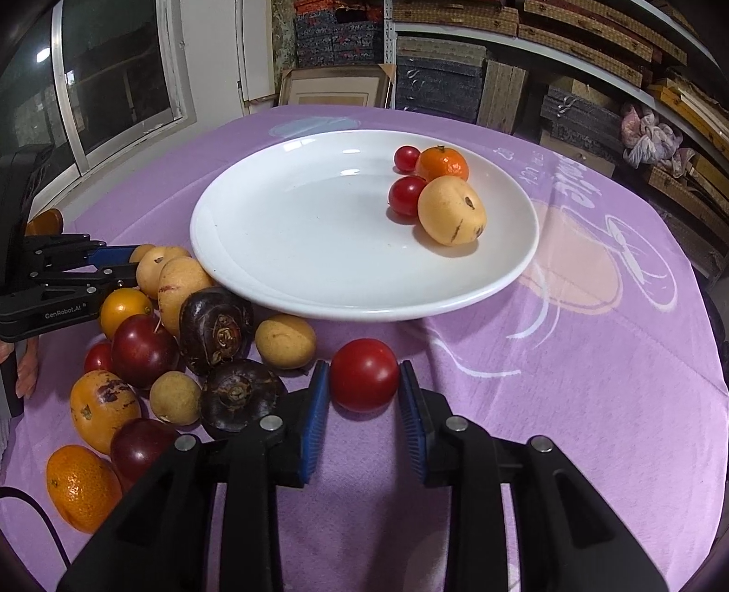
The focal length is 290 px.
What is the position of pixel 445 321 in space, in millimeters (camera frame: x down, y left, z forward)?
(14, -46, 158)

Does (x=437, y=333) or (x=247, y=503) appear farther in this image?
(x=437, y=333)

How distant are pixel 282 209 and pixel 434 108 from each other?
3.998ft

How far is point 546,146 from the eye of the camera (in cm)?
87.2

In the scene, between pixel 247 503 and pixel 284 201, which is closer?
pixel 247 503

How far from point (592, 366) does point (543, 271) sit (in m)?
0.083

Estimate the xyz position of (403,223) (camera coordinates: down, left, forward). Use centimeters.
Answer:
(-5.4, -2.9, 20.6)

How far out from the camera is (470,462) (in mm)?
61

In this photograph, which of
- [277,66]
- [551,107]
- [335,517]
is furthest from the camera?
[277,66]

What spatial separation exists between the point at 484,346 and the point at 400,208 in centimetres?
11.3

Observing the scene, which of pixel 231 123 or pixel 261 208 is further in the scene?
pixel 231 123

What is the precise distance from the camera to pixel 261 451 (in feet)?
0.213

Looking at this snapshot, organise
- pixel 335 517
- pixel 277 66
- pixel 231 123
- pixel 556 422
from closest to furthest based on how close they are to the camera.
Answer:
pixel 335 517
pixel 556 422
pixel 231 123
pixel 277 66

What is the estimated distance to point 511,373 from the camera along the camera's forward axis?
0.442 ft

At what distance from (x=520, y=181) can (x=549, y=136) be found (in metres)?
0.932

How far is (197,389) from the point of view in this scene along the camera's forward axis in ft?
0.372

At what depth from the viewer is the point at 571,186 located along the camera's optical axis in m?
0.306

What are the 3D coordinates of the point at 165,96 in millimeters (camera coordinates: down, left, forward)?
(-978, 966, 869)

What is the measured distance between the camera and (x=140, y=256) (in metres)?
0.168

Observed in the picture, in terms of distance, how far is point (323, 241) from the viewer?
0.638ft

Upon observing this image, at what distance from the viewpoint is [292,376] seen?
13.6 cm

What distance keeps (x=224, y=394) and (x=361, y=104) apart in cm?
136.5

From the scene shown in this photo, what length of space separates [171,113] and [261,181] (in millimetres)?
1360
